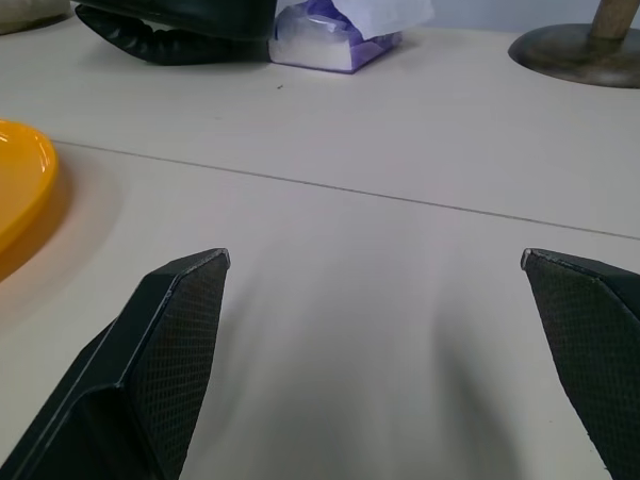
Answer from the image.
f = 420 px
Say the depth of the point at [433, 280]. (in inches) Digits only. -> 7.0
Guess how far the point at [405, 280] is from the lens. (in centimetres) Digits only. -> 17.9
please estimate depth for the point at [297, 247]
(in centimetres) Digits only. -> 19.7
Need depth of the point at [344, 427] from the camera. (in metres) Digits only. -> 0.129
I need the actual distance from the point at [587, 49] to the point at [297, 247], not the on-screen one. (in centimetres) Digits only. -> 39.3
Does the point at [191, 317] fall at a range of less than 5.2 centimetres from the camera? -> no
